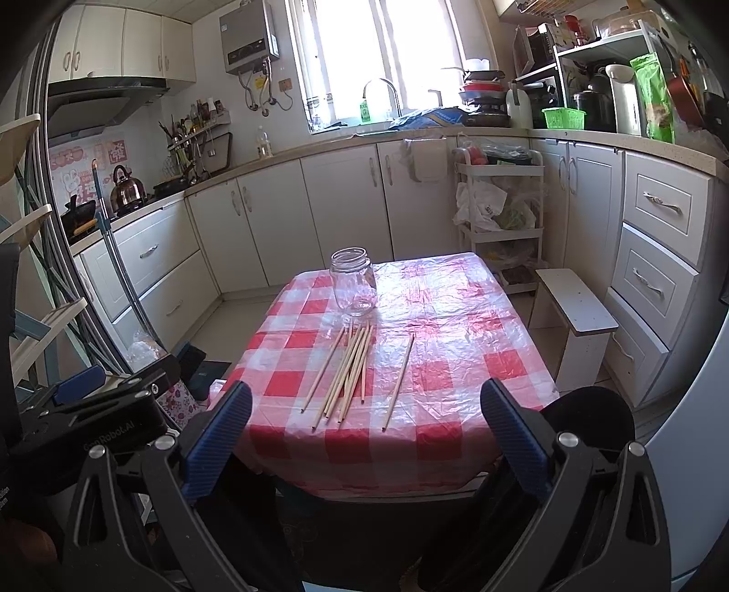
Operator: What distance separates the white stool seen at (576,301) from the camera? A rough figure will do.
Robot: 705 mm or so.
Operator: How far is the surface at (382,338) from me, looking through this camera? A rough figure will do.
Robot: Roughly 478 mm from the viewpoint.
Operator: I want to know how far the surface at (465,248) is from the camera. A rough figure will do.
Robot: Its depth is about 1278 mm.
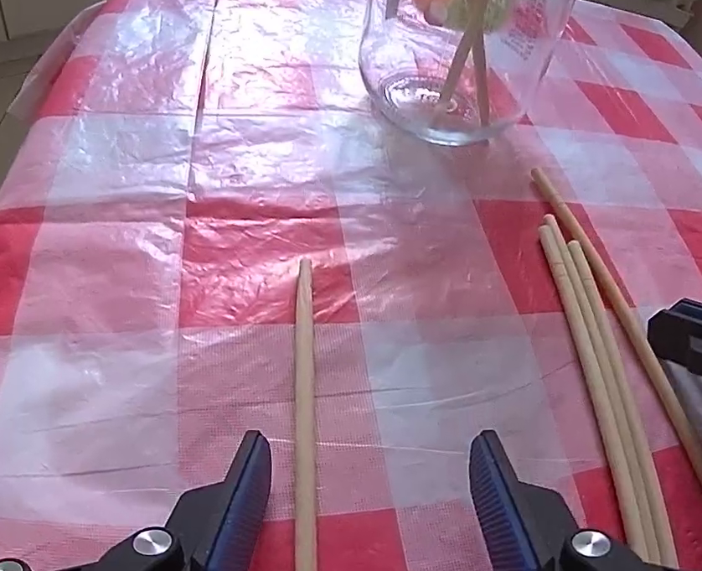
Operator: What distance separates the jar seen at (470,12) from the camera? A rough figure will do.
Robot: 171 mm or so.
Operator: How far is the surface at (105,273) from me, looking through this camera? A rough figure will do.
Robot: Roughly 156 mm from the viewpoint.
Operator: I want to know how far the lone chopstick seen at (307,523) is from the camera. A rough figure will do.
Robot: Its depth is about 120 mm.
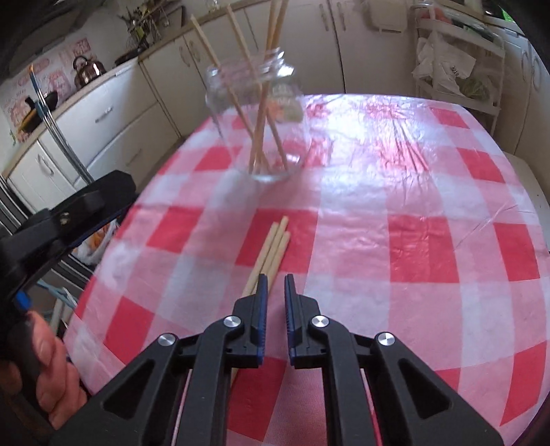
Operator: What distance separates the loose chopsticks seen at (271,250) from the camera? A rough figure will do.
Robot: 151 mm or so.
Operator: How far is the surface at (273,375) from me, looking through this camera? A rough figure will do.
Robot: Roughly 102 mm from the viewpoint.
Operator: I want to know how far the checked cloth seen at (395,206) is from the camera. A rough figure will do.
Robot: Its depth is about 150 mm.
